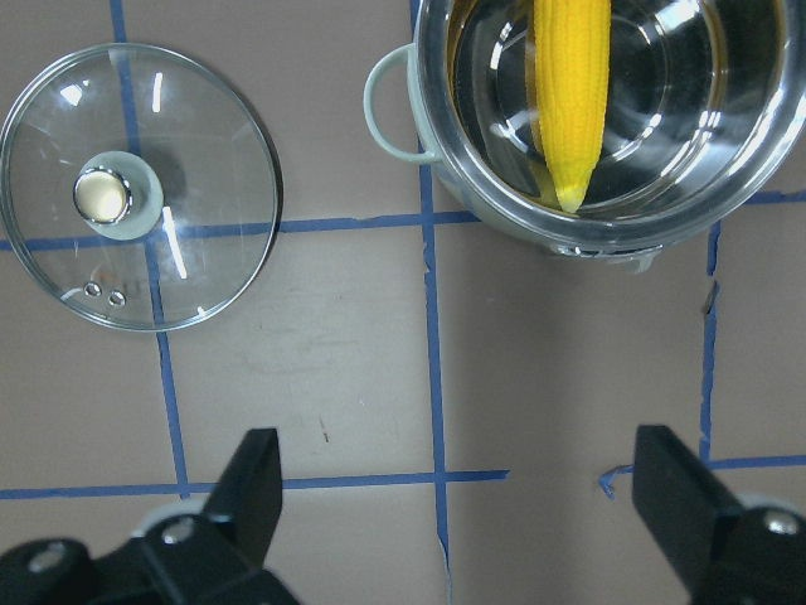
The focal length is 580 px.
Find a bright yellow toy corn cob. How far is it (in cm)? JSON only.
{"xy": [572, 28], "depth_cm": 32.1}
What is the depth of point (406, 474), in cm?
51.7
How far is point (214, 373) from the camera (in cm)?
50.8
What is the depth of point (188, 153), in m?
0.485
